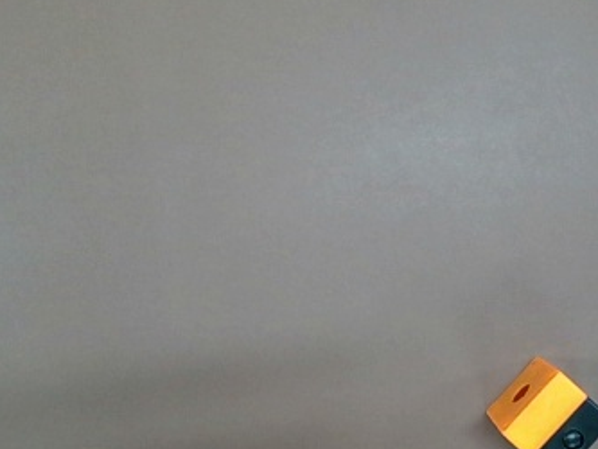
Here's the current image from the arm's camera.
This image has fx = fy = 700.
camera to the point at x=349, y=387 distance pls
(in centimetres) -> 62.9 centimetres
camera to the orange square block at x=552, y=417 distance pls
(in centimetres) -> 54.2 centimetres
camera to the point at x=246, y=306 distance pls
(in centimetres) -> 63.6 centimetres
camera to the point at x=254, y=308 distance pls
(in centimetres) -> 63.6 centimetres
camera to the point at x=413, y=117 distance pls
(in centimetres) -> 62.5 centimetres
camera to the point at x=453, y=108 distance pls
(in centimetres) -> 62.2 centimetres
